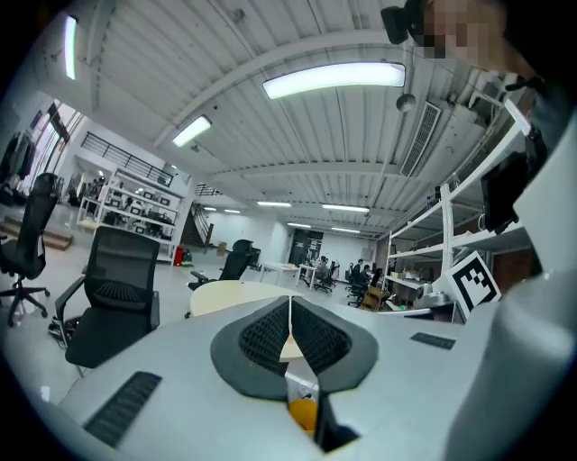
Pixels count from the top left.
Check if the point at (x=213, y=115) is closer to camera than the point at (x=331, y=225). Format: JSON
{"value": true}
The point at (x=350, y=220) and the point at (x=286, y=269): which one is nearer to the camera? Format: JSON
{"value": "point at (x=286, y=269)"}
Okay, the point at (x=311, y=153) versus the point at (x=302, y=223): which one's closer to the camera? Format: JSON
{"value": "point at (x=311, y=153)"}
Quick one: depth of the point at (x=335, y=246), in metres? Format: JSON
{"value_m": 5.26}
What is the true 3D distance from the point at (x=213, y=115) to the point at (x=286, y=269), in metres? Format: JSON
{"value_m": 3.22}
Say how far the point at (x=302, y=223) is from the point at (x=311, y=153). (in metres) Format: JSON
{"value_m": 3.41}
